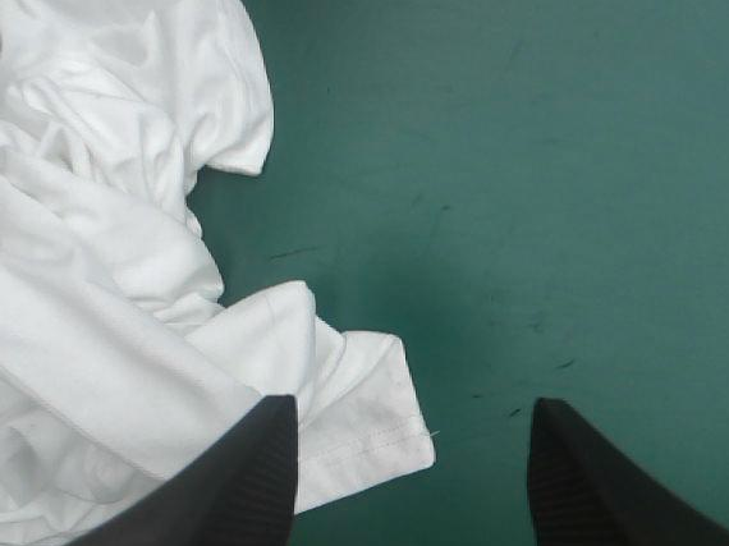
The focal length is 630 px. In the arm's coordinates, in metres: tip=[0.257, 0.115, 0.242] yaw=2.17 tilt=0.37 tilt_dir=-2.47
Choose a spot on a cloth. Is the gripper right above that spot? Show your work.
Cloth: at (129, 370)
Where the gripper would land: (418, 348)
Error right in the picture ≈ -0.098 m
Error up in the picture ≈ -0.001 m
Picture right, in the arm's axes = (cos(yaw), sin(yaw)) = (cos(2.17), sin(2.17)) = (-0.564, 0.826)
Picture up, in the arm's axes = (-sin(yaw), cos(yaw)) = (-0.826, -0.564)
Move = error right × picture right + error up × picture up = -0.098 × (-0.564, 0.826) + (-0.001) × (-0.826, -0.564) = (0.056, -0.080) m
Target = tip + move = (0.257, 0.115) + (0.056, -0.080) = (0.313, 0.035) m
Distance to move = √(0.056² + (-0.080)²) = 0.098 m
Lined up (within 0.02 m)? 0.098 ≥ 0.02, so no
